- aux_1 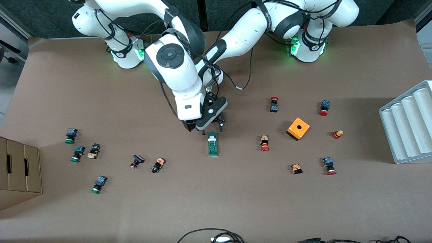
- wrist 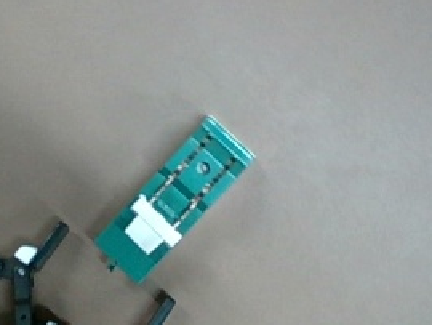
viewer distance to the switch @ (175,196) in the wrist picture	0.424 m
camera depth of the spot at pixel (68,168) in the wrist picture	0.450 m
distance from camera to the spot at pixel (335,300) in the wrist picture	0.459 m
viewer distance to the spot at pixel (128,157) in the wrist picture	0.451 m
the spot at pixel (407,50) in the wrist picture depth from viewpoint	0.454 m
